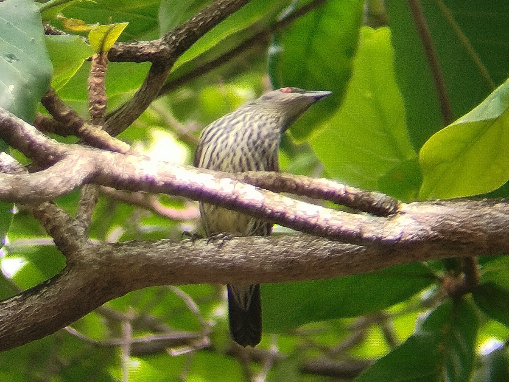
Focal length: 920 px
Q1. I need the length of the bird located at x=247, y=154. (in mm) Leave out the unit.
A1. 199

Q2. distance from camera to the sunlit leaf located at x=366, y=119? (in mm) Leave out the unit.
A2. 754

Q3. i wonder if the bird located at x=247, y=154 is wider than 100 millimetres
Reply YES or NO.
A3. NO

